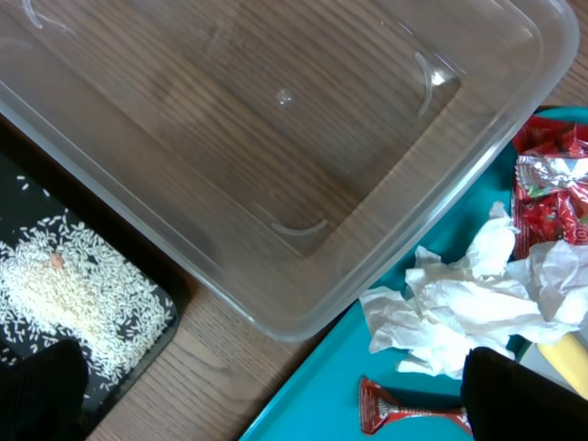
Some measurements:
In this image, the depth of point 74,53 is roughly 0.27 m.
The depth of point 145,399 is 0.32 m.
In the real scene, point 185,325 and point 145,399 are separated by 0.08 m, point to point.
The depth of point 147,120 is 0.28 m.
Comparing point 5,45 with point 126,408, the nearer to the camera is point 5,45.
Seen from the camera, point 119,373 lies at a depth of 0.31 m.
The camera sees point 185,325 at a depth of 0.30 m.
